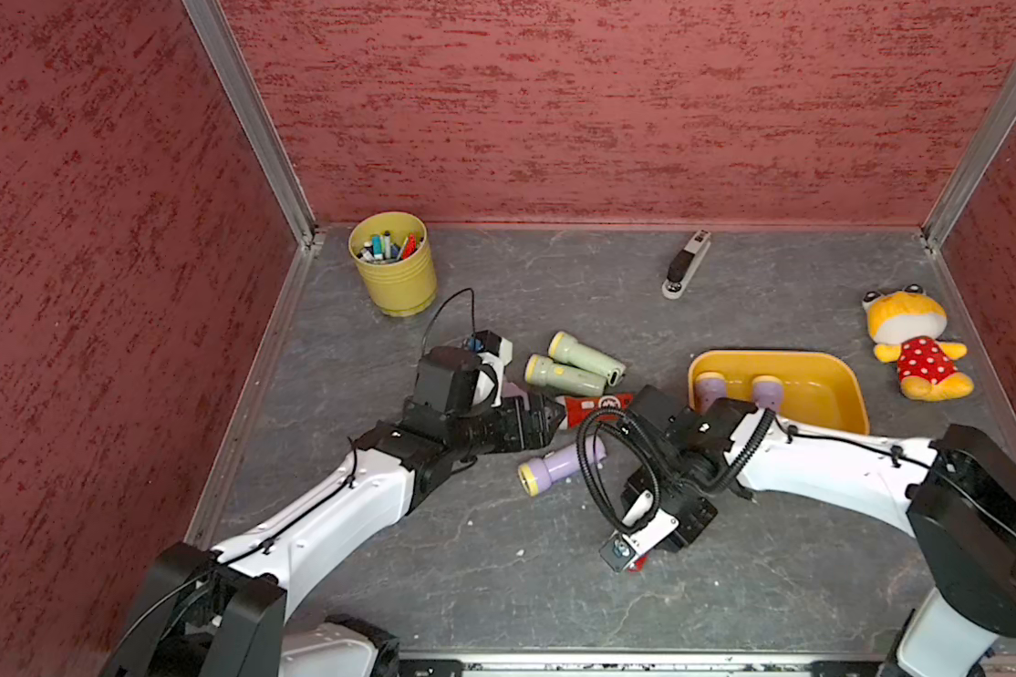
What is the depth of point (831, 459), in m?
0.541
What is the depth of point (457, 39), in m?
0.969
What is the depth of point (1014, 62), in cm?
100.4
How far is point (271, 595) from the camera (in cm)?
42.9
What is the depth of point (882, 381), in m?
1.023
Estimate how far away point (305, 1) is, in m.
0.932
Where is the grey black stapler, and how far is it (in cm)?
(681, 270), 111.9 cm
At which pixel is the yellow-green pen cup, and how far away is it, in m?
(390, 249), 1.064 m
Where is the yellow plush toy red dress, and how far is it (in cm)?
(906, 323), 101.9 cm
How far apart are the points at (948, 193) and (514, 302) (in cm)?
79.9
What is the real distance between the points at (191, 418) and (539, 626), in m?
0.567
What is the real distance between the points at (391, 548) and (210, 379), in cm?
38.5
